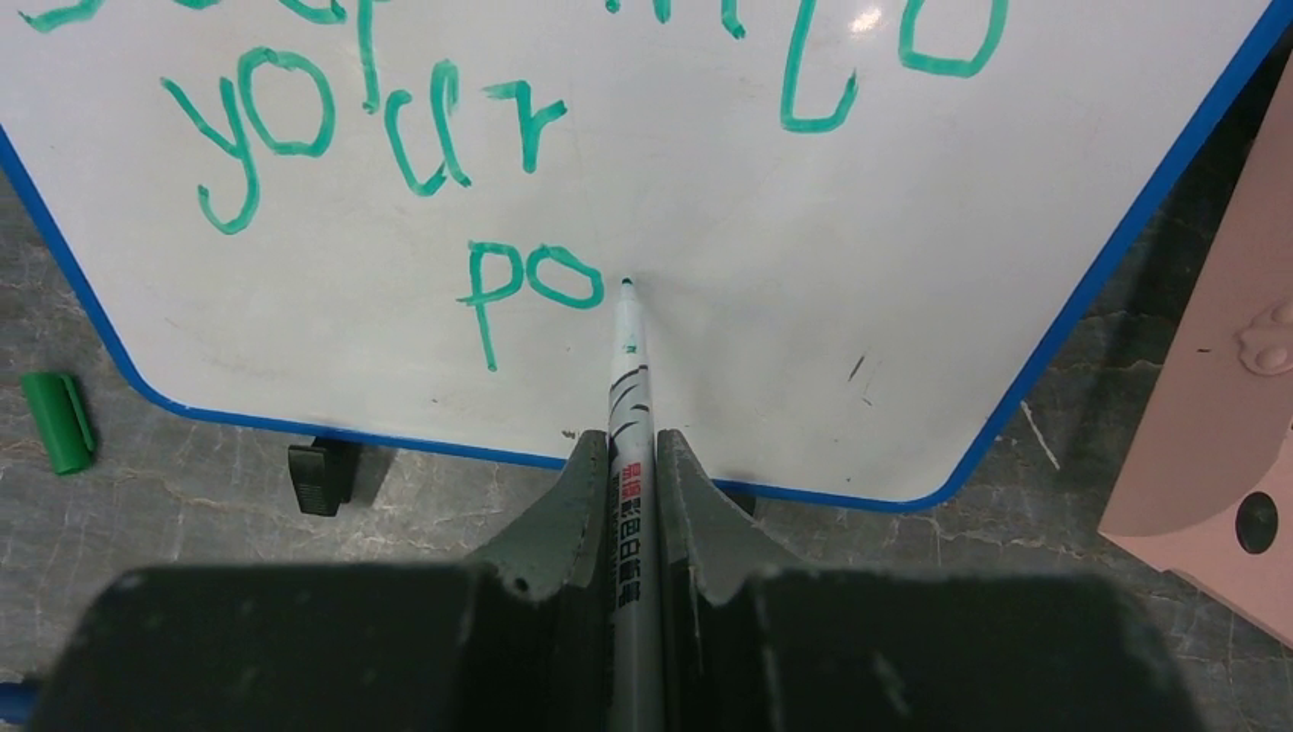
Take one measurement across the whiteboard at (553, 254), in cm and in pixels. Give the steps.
Physical size: about 30.4 cm
Opposite edges: (55, 254), (1119, 254)
Size in pixels = 1119 - 55 = 1064 px
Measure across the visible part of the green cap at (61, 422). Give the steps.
Physical size: about 4.1 cm
Opposite edges: (43, 372), (79, 470)
Size in pixels = sqrt((79 - 43)^2 + (470 - 372)^2) = 104 px
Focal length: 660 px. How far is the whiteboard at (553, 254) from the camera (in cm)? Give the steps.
Depth = focal length * physical size / size in pixels = 660 * 30.4 / 1064 = 18.9 cm
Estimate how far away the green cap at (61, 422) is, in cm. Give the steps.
Depth = focal length * physical size / size in pixels = 660 * 4.1 / 104 = 26.0 cm
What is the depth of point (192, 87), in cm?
16.4
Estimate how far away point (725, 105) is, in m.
0.15
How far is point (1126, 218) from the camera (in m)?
0.16
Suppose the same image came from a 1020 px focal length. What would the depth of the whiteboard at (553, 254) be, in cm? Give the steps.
Depth = focal length * physical size / size in pixels = 1020 * 30.4 / 1064 = 29.1 cm
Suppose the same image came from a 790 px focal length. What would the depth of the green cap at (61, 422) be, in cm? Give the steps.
Depth = focal length * physical size / size in pixels = 790 * 4.1 / 104 = 31.1 cm
